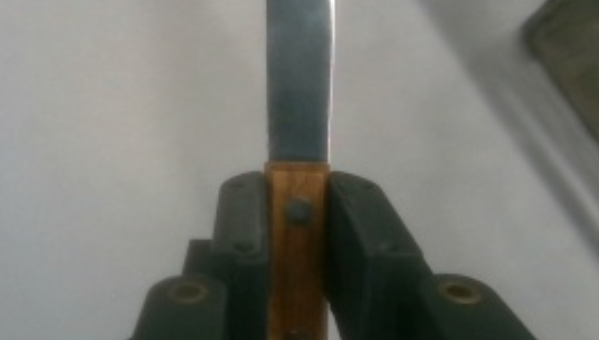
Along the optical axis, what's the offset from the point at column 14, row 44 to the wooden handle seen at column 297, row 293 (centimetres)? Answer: -9.2 cm.
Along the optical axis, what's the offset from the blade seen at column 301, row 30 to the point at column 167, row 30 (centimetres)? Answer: 10.0 cm.
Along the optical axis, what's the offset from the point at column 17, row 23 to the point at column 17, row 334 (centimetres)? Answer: -2.5 cm.
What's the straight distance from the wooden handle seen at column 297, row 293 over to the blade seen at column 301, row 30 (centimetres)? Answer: 4.6 cm.
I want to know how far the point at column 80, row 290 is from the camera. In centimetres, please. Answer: 16.1 cm.
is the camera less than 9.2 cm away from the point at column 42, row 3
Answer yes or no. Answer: No.
